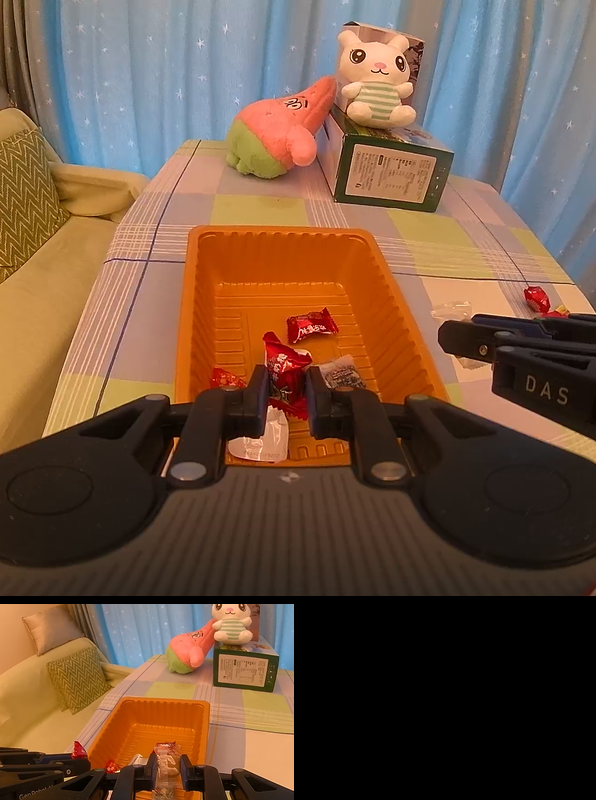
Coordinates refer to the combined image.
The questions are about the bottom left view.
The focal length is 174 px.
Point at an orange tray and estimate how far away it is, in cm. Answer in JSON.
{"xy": [113, 728], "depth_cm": 36.6}
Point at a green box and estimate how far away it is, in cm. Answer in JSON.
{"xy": [245, 670], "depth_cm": 47.0}
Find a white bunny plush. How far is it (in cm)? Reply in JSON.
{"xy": [231, 619], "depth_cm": 42.6}
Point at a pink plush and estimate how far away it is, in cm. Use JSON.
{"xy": [189, 651], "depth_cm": 54.9}
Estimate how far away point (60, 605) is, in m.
1.066
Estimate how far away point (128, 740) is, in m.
0.399
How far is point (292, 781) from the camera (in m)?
0.261
